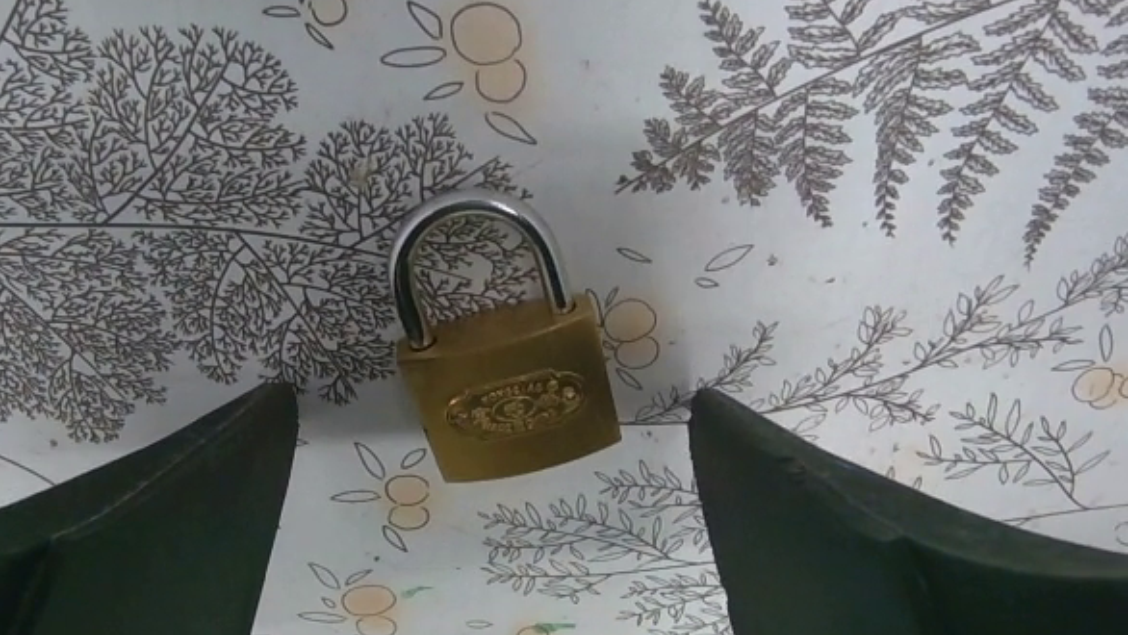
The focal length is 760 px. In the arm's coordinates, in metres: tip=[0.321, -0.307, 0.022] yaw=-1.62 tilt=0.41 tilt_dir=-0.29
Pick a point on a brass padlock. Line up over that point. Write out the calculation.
Brass padlock: pixel (509, 383)
Spot straight below the gripper: (490, 404)
Error right in the picture ≈ 0.003 m
Error up in the picture ≈ 0.010 m
Picture right, in the arm's axes = (cos(yaw), sin(yaw)) = (cos(-1.62), sin(-1.62)) = (-0.049, -0.999)
Picture up, in the arm's axes = (-sin(yaw), cos(yaw)) = (0.999, -0.049)
Move = error right × picture right + error up × picture up = 0.003 × (-0.049, -0.999) + 0.010 × (0.999, -0.049) = (0.010, -0.003) m
Goal = tip + move = (0.321, -0.307) + (0.010, -0.003) = (0.331, -0.310) m
Distance to move = √(0.010² + (-0.003)²) = 0.010 m
Lined up before the move (within 0.02 m)? 0.010 < 0.02, so yes
